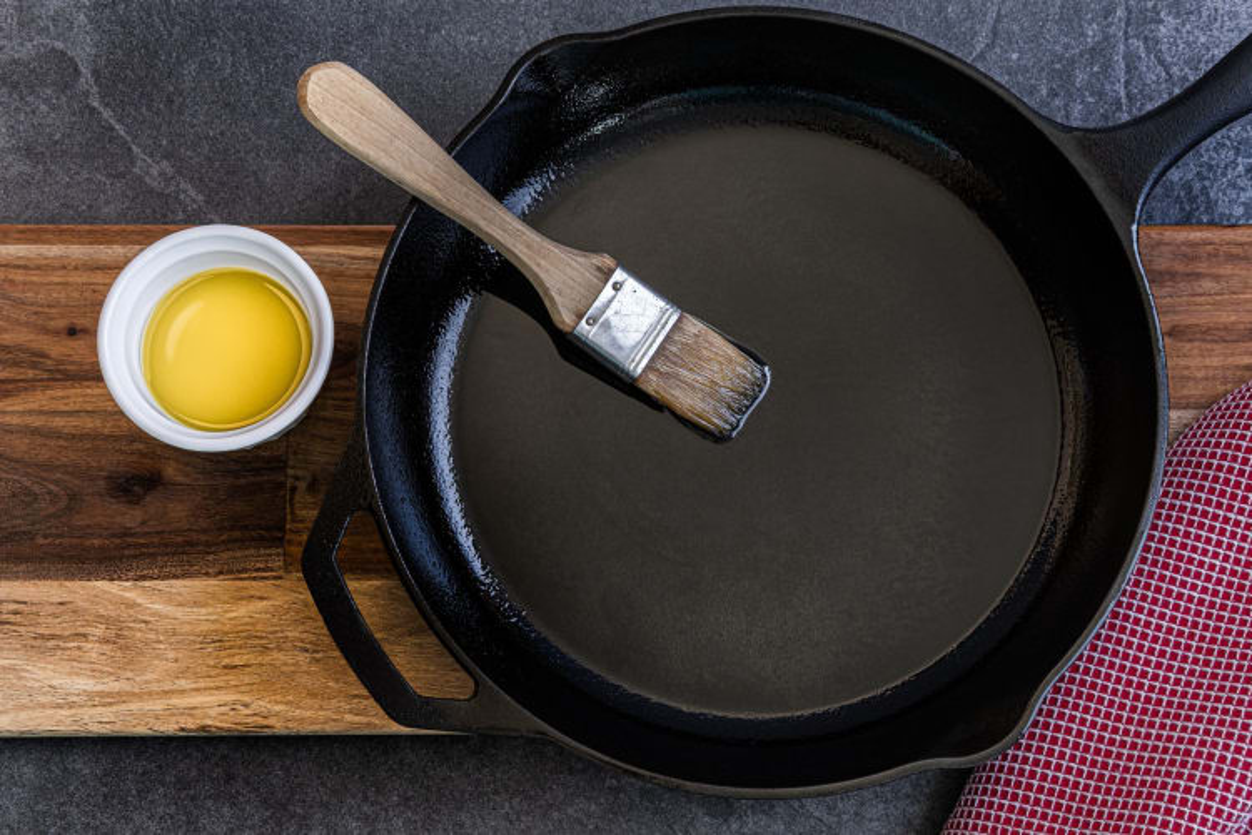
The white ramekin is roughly 3.3 inches across.
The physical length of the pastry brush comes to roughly 8.1 inches.
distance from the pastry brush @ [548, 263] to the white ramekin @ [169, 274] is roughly 5.5 inches
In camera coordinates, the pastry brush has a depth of 22.9 inches.
